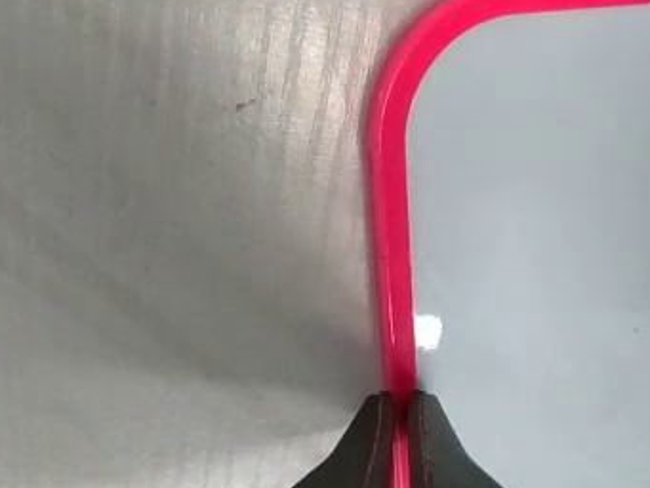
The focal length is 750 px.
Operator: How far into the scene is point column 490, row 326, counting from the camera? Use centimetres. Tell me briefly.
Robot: Close to 14.2 cm.
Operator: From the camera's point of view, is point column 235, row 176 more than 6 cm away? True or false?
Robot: True
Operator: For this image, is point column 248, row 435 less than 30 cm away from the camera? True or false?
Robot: True
